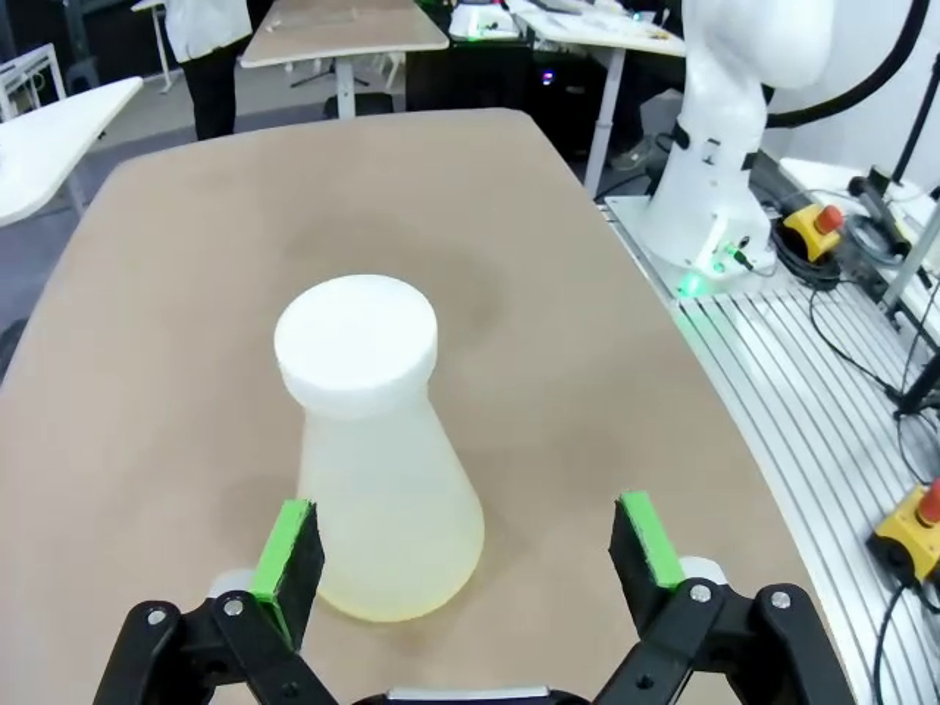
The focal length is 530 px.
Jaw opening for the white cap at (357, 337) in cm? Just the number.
5.0
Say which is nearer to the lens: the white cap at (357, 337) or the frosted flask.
white cap
